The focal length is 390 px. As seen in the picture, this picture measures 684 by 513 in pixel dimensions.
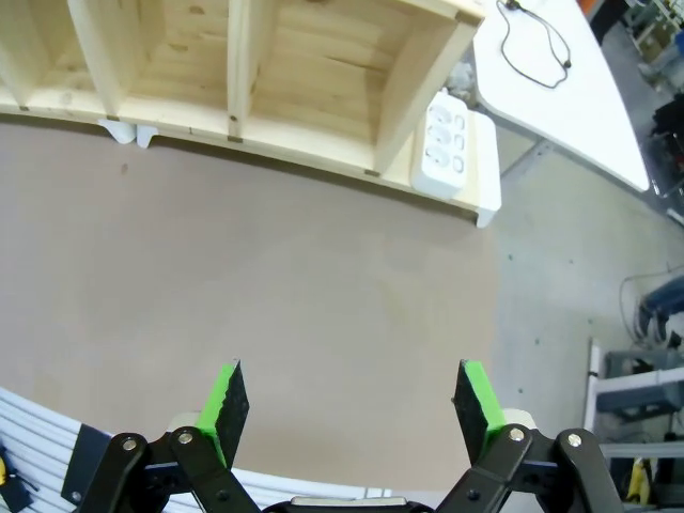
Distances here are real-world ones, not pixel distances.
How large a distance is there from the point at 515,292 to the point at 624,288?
95.5 centimetres

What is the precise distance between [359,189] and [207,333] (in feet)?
0.986

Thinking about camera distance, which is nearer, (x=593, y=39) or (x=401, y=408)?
(x=401, y=408)

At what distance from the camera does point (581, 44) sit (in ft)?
3.386

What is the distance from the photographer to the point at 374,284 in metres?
0.532

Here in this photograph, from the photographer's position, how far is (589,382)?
1.631 metres

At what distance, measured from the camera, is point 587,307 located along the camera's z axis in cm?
178.8

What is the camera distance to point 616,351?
171.2 cm

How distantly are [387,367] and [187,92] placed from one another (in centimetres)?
47.0

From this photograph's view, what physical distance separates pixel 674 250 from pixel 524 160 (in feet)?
8.146

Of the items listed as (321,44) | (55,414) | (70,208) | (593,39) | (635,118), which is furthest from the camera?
(635,118)

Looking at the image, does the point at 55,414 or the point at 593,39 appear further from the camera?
the point at 593,39

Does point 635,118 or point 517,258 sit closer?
point 517,258

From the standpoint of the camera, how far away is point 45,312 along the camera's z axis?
0.406 metres

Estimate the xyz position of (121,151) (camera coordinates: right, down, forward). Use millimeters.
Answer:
(-335, -171, 501)

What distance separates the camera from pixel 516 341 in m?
1.611

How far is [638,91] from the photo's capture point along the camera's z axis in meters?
3.030

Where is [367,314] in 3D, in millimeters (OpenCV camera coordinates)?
(33, 67, 516)

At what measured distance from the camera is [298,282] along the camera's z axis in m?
0.507

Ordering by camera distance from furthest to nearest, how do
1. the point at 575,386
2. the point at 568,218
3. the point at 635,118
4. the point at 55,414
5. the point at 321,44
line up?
the point at 635,118 → the point at 568,218 → the point at 575,386 → the point at 321,44 → the point at 55,414

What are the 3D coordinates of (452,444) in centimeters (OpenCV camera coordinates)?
(15.3, 25.0, 48.4)

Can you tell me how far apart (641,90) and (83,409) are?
16.586 ft

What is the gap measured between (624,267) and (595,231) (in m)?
0.328
